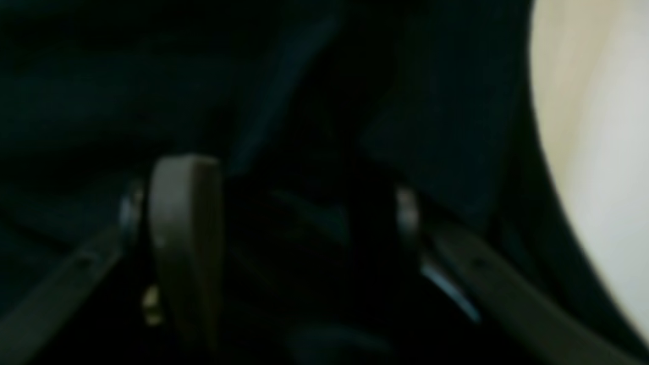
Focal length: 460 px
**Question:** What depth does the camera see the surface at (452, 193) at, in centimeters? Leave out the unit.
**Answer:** 10.7

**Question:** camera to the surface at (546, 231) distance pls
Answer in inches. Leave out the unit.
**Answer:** 4.2

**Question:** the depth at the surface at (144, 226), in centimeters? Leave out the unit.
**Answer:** 8.3

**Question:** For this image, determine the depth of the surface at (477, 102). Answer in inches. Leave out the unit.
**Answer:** 4.4

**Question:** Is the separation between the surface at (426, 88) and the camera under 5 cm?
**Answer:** No.

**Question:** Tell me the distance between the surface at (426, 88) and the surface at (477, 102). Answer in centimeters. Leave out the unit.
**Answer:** 1.2

